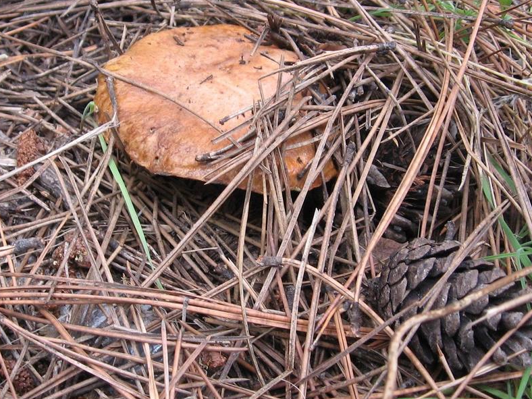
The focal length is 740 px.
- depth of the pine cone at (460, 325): 24.8 cm
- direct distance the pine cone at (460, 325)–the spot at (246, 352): 7.5 cm
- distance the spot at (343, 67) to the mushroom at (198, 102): 6.8 cm
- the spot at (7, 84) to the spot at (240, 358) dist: 16.9 cm
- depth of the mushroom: 30.1 cm
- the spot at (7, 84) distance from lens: 34.4 cm
